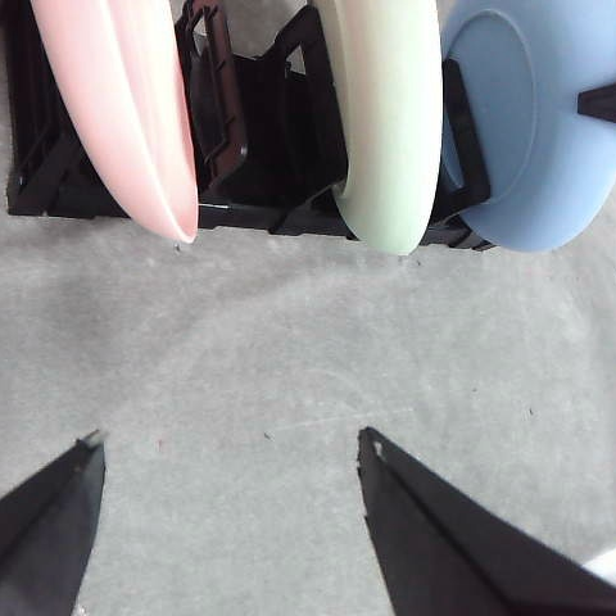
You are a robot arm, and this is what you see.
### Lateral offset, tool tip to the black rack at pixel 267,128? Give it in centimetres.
2.1cm to the right, roughly.

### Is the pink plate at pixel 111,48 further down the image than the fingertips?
No.

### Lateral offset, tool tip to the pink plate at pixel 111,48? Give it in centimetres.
3.6cm to the left, roughly.

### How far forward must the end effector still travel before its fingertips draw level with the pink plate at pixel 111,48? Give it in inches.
Close to 3.0in.

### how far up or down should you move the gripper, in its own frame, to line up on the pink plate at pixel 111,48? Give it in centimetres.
The gripper should go 8.2cm up.

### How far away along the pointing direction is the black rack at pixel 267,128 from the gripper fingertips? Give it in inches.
11.1in in the pointing direction.

